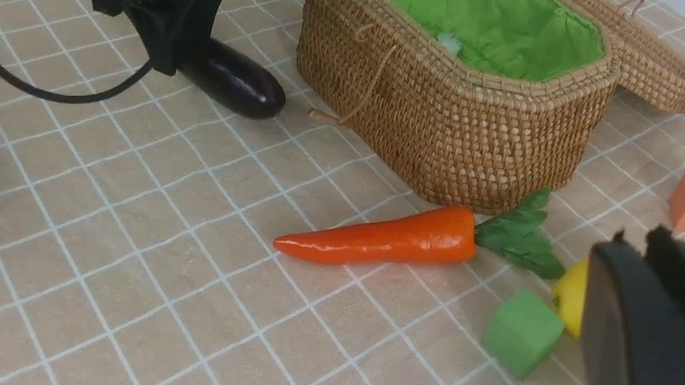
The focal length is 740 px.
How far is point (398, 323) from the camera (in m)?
0.499
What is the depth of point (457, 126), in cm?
52.2
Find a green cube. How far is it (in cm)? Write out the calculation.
Pixel: (526, 327)
Edge pixels: (498, 359), (547, 306)
Size in pixels = √((547 - 498)² + (359 - 306)²) = 72 px
Physical size ≈ 4.7 cm
Distance from the camera = focal length × physical size / size in pixels = 740 × 4.7 / 72 = 48.3 cm
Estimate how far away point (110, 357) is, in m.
0.453
